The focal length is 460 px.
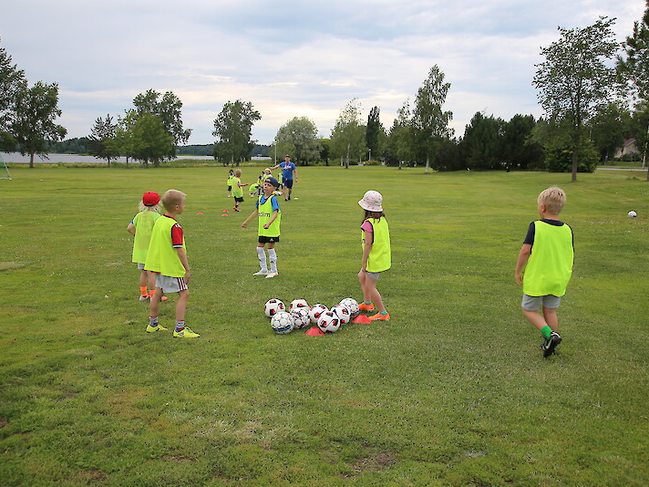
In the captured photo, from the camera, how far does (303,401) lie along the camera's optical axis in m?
4.82

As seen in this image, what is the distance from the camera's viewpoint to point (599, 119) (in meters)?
42.0

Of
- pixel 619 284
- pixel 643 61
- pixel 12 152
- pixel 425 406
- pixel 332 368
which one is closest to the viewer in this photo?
pixel 425 406

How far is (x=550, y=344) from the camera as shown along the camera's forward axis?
593 centimetres

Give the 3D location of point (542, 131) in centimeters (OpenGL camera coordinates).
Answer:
(2099, 1073, -4392)

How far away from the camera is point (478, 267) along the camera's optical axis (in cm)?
1119

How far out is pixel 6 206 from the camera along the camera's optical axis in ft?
73.1

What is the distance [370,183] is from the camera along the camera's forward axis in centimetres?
4684

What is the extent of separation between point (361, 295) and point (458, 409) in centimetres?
422

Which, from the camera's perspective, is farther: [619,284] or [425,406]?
[619,284]

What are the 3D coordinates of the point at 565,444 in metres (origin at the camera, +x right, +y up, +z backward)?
(2.18, -1.81, -4.12)

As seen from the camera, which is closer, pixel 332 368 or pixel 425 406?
pixel 425 406

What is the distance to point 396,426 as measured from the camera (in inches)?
172

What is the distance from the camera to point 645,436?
166 inches

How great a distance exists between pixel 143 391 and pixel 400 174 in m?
65.5

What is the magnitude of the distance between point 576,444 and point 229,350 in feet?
13.4

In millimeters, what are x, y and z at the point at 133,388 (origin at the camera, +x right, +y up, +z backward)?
(-2101, -1591, -5097)

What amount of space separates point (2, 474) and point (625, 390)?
240 inches

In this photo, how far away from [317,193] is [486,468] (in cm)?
2962

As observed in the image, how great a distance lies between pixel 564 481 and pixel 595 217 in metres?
20.2

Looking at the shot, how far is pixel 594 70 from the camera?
136 feet

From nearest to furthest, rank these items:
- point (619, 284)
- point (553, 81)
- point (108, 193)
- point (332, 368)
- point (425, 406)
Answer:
point (425, 406) < point (332, 368) < point (619, 284) < point (108, 193) < point (553, 81)

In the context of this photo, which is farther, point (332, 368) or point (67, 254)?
point (67, 254)
